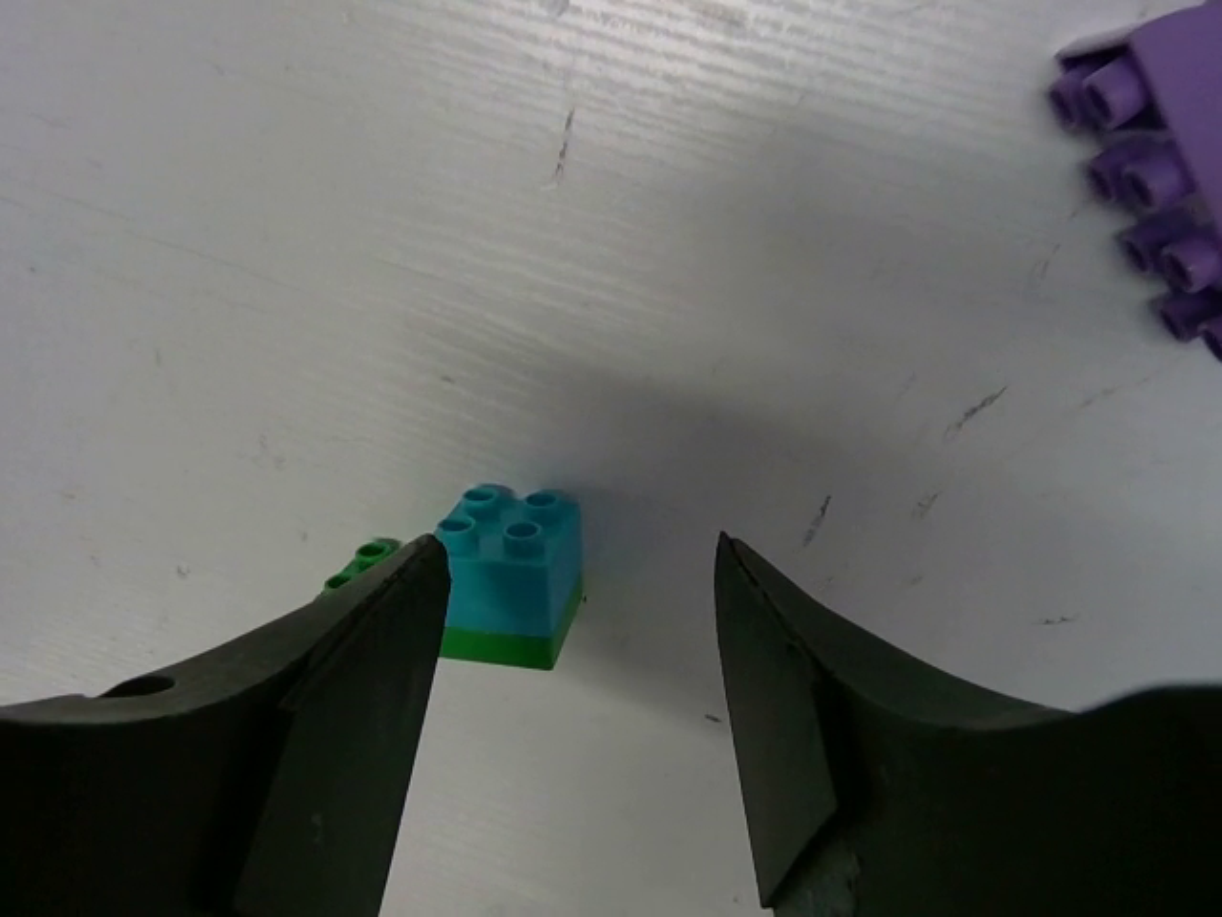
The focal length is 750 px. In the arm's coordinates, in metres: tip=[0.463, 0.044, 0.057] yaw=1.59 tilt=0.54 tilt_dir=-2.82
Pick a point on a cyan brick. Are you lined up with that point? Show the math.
Cyan brick: pixel (512, 549)
Where the gripper would land: (616, 476)
Gap right in the image ≈ -0.019 m
Gap up in the image ≈ -0.009 m
Image right, in the arm's axes = (cos(yaw), sin(yaw)) = (cos(1.59), sin(1.59)) = (-0.019, 1.000)
Image up, in the arm's axes = (-sin(yaw), cos(yaw)) = (-1.000, -0.019)
Move = gap right × image right + gap up × image up = -0.019 × (-0.019, 1.000) + (-0.009) × (-1.000, -0.019) = (0.009, -0.019) m
New position = tip + move = (0.463, 0.044) + (0.009, -0.019) = (0.472, 0.025) m
Length of the move = √(0.009² + (-0.019)²) = 0.021 m
Lined up (within 0.02 m)? 0.021 ≥ 0.02, so no
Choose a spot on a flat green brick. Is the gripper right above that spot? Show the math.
Flat green brick: pixel (501, 646)
Where the gripper would land: (616, 476)
Gap right in the image ≈ -0.023 m
Gap up in the image ≈ -0.034 m
Image right, in the arm's axes = (cos(yaw), sin(yaw)) = (cos(1.59), sin(1.59)) = (-0.019, 1.000)
Image up, in the arm's axes = (-sin(yaw), cos(yaw)) = (-1.000, -0.019)
Move = gap right × image right + gap up × image up = -0.023 × (-0.019, 1.000) + (-0.034) × (-1.000, -0.019) = (0.034, -0.022) m
New position = tip + move = (0.463, 0.044) + (0.034, -0.022) = (0.497, 0.022) m
Length of the move = √(0.034² + (-0.022)²) = 0.040 m
Lined up (within 0.02 m)? 0.040 ≥ 0.02, so no
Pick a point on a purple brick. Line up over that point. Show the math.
Purple brick: pixel (1154, 170)
Where the gripper would land: (616, 476)
Gap right in the image ≈ 0.092 m
Gap up in the image ≈ 0.071 m
Image right, in the arm's axes = (cos(yaw), sin(yaw)) = (cos(1.59), sin(1.59)) = (-0.019, 1.000)
Image up, in the arm's axes = (-sin(yaw), cos(yaw)) = (-1.000, -0.019)
Move = gap right × image right + gap up × image up = 0.092 × (-0.019, 1.000) + 0.071 × (-1.000, -0.019) = (-0.073, 0.091) m
New position = tip + move = (0.463, 0.044) + (-0.073, 0.091) = (0.390, 0.135) m
Length of the move = √((-0.073)² + 0.091²) = 0.117 m
Lined up before moving (within 0.02 m)? 0.117 ≥ 0.02, so no
